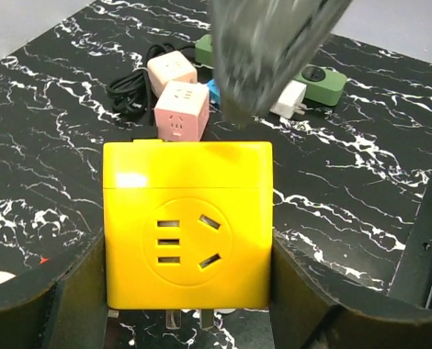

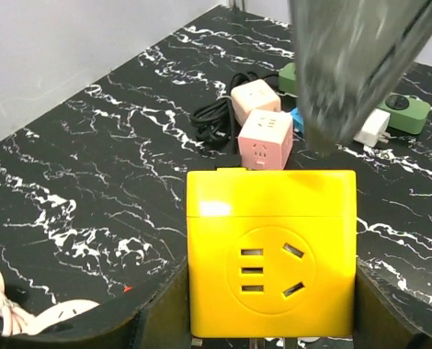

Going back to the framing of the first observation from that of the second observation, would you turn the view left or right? right
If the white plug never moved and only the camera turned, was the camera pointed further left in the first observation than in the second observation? no
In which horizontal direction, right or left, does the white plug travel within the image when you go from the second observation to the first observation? left
